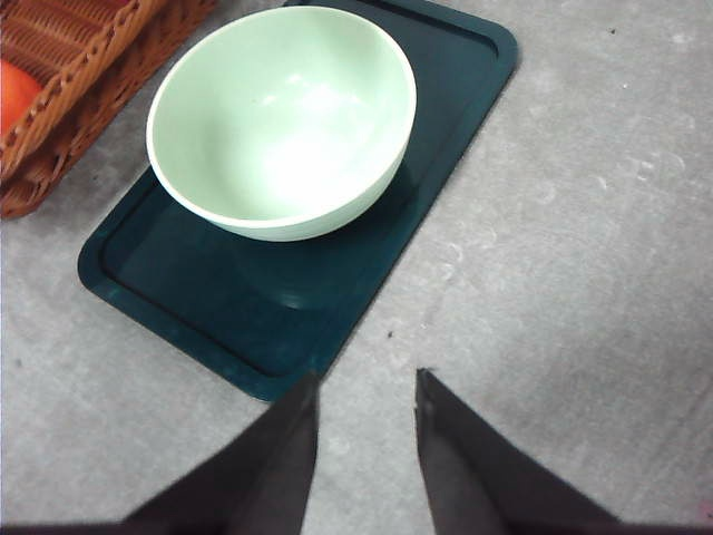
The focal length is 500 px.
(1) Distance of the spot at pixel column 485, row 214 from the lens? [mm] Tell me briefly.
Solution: Looks like 281 millimetres.
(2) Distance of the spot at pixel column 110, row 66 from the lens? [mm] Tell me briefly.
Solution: Looks like 302 millimetres.
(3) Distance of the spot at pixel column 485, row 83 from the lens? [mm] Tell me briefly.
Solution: Looks like 307 millimetres.
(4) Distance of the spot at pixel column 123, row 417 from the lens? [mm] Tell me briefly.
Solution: Looks like 259 millimetres.
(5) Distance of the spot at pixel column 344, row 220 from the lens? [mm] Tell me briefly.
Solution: Looks like 245 millimetres.
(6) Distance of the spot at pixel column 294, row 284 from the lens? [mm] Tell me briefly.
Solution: Looks like 274 millimetres.
